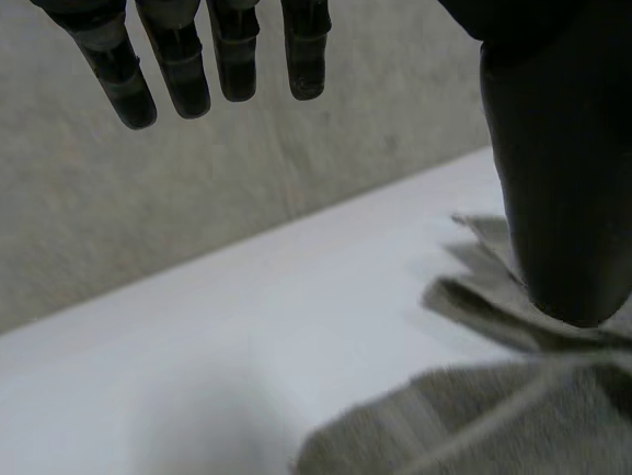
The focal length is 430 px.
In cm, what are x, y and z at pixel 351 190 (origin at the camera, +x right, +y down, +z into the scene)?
(6.2, -8.2, 75.2)

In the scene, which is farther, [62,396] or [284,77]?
[284,77]

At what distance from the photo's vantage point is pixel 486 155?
814 millimetres

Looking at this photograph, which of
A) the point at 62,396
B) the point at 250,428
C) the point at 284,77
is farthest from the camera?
the point at 284,77

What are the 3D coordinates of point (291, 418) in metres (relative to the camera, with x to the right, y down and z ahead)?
(-0.019, 0.141, 0.335)

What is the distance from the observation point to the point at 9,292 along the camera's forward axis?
0.571 m

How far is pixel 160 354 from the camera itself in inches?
17.95

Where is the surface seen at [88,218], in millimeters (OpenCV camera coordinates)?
(-313, -26, 589)

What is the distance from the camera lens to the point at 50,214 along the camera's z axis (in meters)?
0.569

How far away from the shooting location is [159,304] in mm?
556

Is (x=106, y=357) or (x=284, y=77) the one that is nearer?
(x=106, y=357)

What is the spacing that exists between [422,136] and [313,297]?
0.438 meters

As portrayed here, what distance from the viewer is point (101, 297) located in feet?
2.006

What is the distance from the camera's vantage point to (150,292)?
0.588 metres

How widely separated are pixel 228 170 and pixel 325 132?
6.83 inches

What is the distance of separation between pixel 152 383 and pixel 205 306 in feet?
0.426

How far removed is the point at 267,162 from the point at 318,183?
0.095 m

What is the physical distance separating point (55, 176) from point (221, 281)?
0.842 ft

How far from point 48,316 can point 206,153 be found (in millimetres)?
316

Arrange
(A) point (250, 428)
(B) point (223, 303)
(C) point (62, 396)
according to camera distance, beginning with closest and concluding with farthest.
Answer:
1. (A) point (250, 428)
2. (C) point (62, 396)
3. (B) point (223, 303)

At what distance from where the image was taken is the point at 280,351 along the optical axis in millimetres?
414

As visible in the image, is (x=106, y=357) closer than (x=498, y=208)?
Yes

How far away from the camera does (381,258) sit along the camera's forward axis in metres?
0.540
